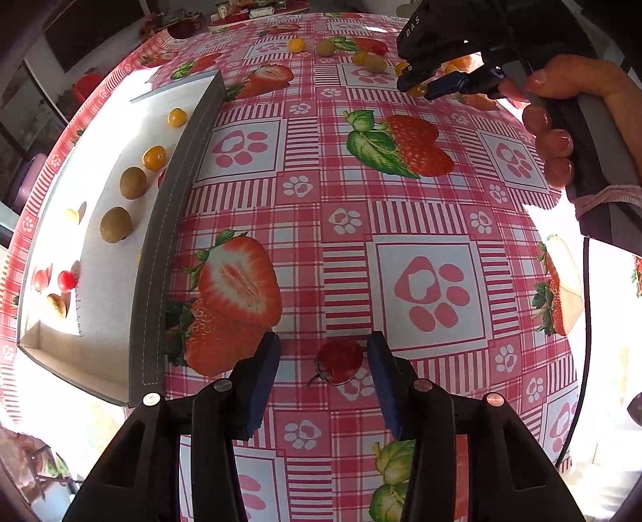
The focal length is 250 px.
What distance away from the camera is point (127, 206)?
0.153 meters

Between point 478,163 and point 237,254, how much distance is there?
200 millimetres

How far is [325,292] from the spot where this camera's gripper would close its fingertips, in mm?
25

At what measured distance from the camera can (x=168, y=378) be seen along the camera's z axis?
4.69 inches

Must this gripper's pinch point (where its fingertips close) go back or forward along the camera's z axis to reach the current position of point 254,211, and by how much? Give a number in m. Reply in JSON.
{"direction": "forward", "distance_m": 0.020}

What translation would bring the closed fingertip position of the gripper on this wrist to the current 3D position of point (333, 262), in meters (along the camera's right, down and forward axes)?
(0.006, -0.041, 0.008)

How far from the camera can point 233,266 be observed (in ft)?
0.457

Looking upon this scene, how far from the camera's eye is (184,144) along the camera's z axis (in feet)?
0.448

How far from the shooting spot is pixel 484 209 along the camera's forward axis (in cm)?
14.8

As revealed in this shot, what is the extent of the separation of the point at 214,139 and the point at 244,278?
13.3cm

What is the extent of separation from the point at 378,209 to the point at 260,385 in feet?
0.393

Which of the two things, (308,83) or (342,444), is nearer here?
(342,444)

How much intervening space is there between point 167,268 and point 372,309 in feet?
0.411

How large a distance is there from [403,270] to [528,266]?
103 mm

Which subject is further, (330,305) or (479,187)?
(479,187)

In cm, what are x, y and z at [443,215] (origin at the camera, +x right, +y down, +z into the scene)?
(7.9, -3.9, 14.7)

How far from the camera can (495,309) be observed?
12.7 cm

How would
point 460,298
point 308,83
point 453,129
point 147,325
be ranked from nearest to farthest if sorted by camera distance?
point 147,325, point 460,298, point 453,129, point 308,83

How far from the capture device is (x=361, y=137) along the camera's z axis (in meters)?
0.169

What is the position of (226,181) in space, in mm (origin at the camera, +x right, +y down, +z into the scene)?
(-69, -66, 158)

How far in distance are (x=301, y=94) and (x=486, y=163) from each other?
0.180 metres

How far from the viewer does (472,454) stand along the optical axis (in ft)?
0.170

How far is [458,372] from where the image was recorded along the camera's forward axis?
117mm

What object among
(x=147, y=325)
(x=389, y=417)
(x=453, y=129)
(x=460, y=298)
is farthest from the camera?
(x=453, y=129)

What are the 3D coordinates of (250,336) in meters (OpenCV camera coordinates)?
(-0.039, 0.033, 0.127)

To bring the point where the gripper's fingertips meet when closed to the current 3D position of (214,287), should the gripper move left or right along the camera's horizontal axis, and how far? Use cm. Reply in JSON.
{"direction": "left", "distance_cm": 6.4}
